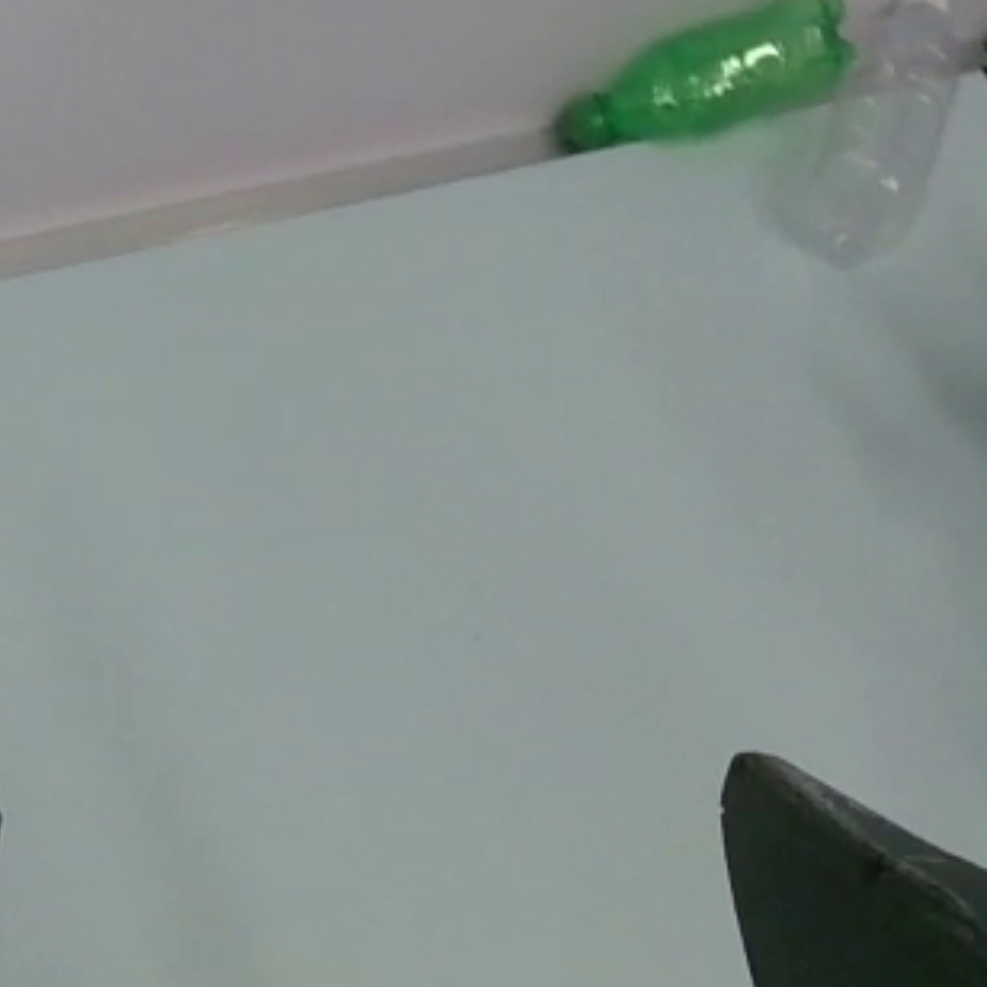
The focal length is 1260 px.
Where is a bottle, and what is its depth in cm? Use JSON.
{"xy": [777, 56], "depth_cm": 71.7}
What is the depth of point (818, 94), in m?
0.752
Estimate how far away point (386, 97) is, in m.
0.669
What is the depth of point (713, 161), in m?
0.735
